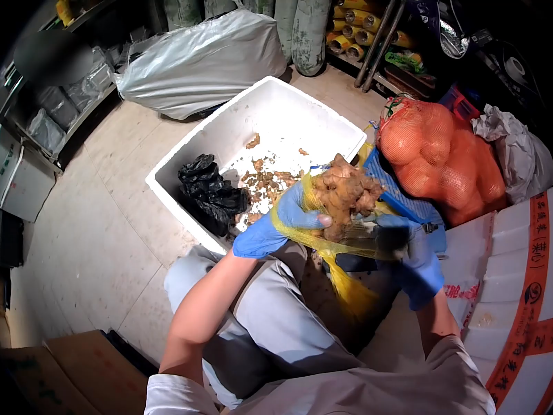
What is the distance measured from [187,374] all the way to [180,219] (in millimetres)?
407

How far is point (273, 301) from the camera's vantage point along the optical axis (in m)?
0.32

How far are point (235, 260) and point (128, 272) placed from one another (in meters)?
0.76

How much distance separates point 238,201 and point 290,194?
1.702 ft

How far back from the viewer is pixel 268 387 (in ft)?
0.98

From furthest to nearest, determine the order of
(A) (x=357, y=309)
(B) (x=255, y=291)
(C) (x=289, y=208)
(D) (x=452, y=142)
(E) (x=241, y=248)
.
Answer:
(A) (x=357, y=309), (D) (x=452, y=142), (B) (x=255, y=291), (E) (x=241, y=248), (C) (x=289, y=208)

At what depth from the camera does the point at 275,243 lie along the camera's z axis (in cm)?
28.7

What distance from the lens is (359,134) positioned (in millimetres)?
639

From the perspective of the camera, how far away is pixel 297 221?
238 millimetres

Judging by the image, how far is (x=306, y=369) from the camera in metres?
0.31

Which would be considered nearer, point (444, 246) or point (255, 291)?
point (255, 291)

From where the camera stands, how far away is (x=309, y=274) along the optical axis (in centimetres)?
78.6

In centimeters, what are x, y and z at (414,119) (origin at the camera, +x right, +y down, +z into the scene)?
(45.5, -30.0, 55.7)

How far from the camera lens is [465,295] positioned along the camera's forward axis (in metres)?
0.33

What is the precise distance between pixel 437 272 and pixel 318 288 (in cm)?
62.8

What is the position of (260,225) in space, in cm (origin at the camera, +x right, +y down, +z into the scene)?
(-2.0, 2.4, 27.7)

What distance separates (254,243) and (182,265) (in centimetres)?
15.4

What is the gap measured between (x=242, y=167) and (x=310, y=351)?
2.398ft

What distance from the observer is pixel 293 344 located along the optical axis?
315 millimetres

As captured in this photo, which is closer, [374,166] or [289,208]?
[289,208]

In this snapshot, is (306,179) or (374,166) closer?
(306,179)

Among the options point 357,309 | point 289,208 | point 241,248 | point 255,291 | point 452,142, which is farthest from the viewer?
point 357,309

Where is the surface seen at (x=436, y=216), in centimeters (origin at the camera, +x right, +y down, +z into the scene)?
(65.6, 3.3, 69.4)
